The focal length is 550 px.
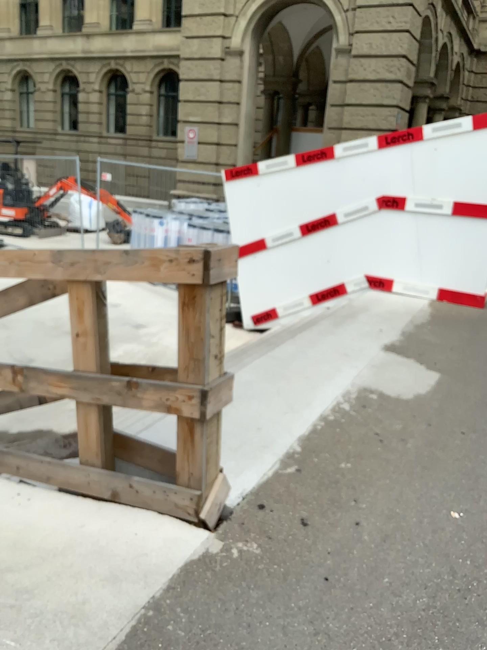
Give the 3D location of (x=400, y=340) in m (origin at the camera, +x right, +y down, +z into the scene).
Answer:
(1.32, 0.15, 4.63)

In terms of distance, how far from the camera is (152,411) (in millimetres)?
2230

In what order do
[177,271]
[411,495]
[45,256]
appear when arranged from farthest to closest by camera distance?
[411,495] → [45,256] → [177,271]

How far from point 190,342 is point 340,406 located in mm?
1585

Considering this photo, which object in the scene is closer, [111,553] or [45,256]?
[111,553]

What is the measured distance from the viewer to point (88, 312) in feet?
7.36

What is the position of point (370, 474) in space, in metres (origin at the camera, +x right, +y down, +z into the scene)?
(0.61, 0.73, 2.63)

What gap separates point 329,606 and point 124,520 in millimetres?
869

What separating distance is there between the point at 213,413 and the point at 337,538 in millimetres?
707

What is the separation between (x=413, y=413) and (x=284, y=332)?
1.53 m

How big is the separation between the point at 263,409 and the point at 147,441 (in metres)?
0.94

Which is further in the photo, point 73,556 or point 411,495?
point 411,495

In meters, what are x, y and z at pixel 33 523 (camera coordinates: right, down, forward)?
(-0.86, 0.81, 2.22)

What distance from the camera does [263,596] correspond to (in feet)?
6.08

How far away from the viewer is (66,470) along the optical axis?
2.45 meters

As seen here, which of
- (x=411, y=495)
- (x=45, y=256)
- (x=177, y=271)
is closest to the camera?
(x=177, y=271)

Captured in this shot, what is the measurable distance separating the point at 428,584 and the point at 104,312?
163 centimetres

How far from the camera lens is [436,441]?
300 centimetres

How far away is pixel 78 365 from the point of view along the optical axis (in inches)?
91.7

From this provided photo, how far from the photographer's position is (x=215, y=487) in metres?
2.22

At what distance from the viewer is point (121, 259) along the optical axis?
2031mm

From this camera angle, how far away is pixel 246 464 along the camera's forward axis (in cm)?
262
